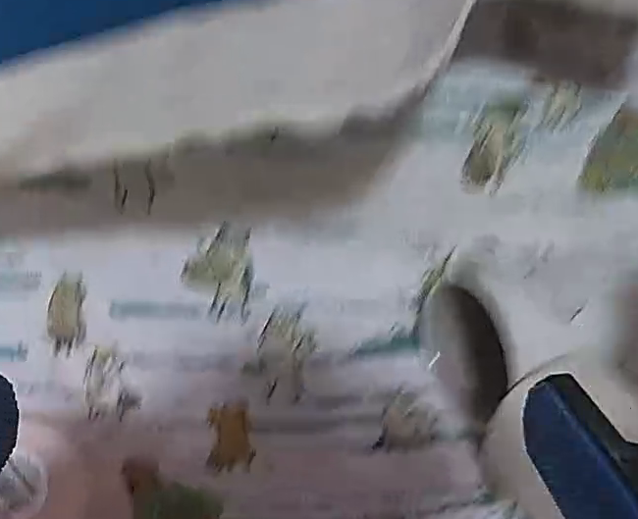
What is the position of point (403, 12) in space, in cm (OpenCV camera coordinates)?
(2.9, -7.9, 18.3)

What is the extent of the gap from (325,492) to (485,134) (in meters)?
0.205

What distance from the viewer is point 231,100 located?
0.188 meters

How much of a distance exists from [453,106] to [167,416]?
8.84 inches

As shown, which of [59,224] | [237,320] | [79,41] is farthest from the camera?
[237,320]

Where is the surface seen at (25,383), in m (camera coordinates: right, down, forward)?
(-0.165, 0.074, 0.309)

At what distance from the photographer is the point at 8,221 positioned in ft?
0.983

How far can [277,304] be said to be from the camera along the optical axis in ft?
1.131

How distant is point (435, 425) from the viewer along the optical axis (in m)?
0.315

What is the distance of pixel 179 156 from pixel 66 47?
128 millimetres

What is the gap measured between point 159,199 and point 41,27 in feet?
0.476

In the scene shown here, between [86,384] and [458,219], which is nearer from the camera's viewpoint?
[86,384]

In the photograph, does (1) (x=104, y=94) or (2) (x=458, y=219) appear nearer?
(1) (x=104, y=94)

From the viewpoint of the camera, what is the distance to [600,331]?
0.951 feet

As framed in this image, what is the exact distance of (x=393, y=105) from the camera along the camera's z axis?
0.202m

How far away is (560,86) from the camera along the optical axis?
12.60 inches

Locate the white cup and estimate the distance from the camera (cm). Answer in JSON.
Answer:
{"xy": [525, 332], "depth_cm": 27.4}

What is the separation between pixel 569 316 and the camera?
0.934 ft
